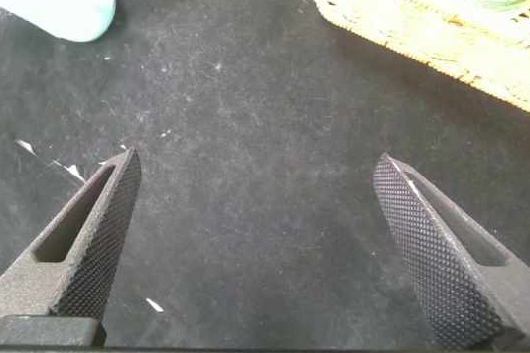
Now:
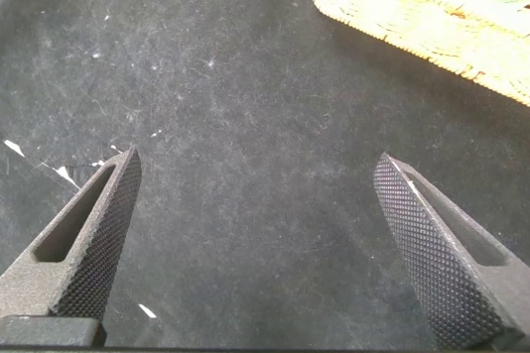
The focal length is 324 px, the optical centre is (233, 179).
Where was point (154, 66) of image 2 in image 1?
[163, 69]
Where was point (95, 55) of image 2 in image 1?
[107, 57]
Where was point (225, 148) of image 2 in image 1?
[232, 148]
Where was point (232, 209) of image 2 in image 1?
[238, 207]
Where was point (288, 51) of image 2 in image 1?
[293, 55]
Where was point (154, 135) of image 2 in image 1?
[163, 135]
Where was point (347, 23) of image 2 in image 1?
[350, 29]
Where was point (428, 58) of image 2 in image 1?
[427, 63]
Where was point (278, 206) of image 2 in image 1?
[282, 204]
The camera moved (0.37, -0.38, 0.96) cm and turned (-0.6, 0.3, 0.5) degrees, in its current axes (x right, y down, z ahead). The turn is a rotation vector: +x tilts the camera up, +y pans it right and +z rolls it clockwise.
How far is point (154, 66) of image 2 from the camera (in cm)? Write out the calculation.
Match in image 1: (163, 69)
Lens distortion: small
Corrected for the turn = (163, 69) rotated by (0.6, -0.3, -0.5) degrees = (160, 66)
Disparity in x = 160 - 154 = 6 px, too small to triangulate
Estimated depth ≈ 27.7 cm
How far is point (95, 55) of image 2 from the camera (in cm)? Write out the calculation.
Match in image 1: (107, 57)
Lens distortion: small
Corrected for the turn = (107, 57) rotated by (0.6, -0.3, -0.5) degrees = (103, 54)
Disparity in x = 103 - 95 = 8 px, too small to triangulate
Estimated depth ≈ 29.6 cm
